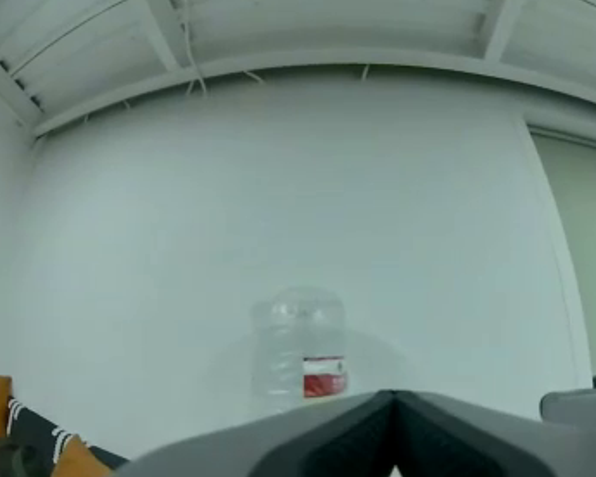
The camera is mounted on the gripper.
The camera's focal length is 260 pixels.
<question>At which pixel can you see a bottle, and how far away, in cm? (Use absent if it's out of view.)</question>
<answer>(301, 339), 63 centimetres</answer>
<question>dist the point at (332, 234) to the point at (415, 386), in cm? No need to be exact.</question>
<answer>65 centimetres.</answer>
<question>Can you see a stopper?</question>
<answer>No.</answer>
